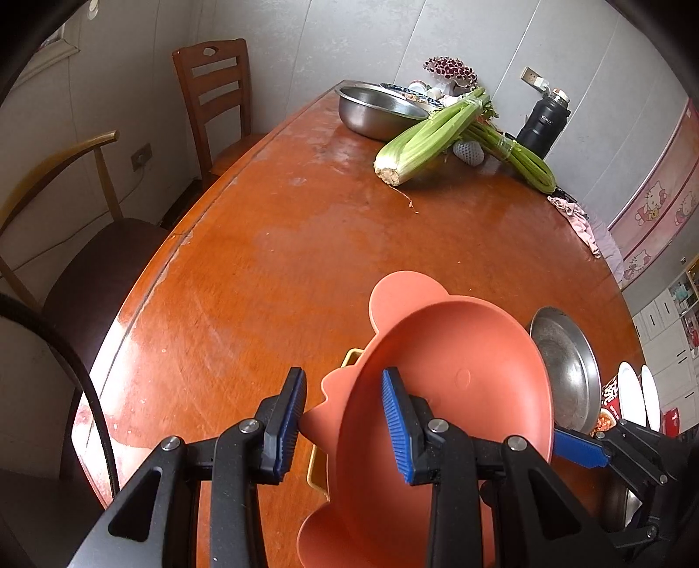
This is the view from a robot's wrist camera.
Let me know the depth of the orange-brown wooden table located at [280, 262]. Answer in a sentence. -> The orange-brown wooden table located at [280, 262] is at a depth of 19.7 centimetres.
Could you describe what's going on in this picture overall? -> A gripper with black and blue fingers is positioned around the edge of a coral-coloured dish on a glossy wooden table. Farther back are a metal bowl, a bunch of celery and a black flask, with wooden chairs off to the left. Another metal bowl sits to the right of the coral dish.
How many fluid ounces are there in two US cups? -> 16 fluid ounces
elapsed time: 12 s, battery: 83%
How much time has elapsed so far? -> The elapsed time is 12 seconds.
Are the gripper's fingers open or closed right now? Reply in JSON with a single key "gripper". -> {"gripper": "open"}
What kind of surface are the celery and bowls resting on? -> A glossy reddish-brown wooden table
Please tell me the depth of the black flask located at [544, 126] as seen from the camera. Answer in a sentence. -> The depth at the black flask located at [544, 126] is 44.6 centimetres.
